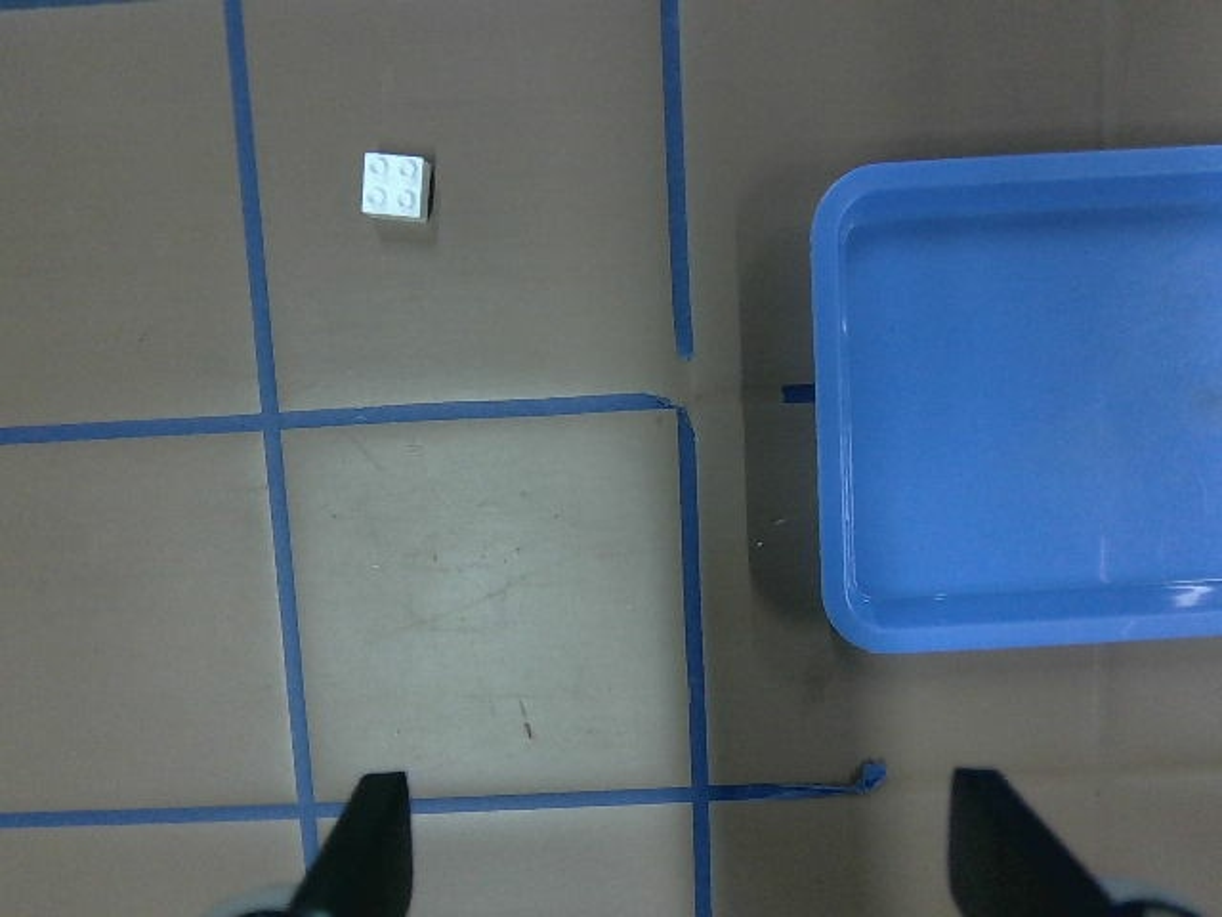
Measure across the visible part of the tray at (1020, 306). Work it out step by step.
Physical size ~ 26.2 cm
Edge pixels: (1015, 158), (1028, 645)
Size in the image = sqrt((1028 - 1015)**2 + (645 - 158)**2) = 487 px
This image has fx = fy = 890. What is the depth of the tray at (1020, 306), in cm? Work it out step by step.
Distance = focal length * physical size / size in the image = 890 * 26.2 / 487 = 47.9 cm
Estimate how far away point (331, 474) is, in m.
0.519
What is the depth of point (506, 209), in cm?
50.1
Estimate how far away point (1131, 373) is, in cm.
50.3
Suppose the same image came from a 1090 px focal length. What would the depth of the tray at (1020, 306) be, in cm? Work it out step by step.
Distance = focal length * physical size / size in the image = 1090 * 26.2 / 487 = 58.6 cm
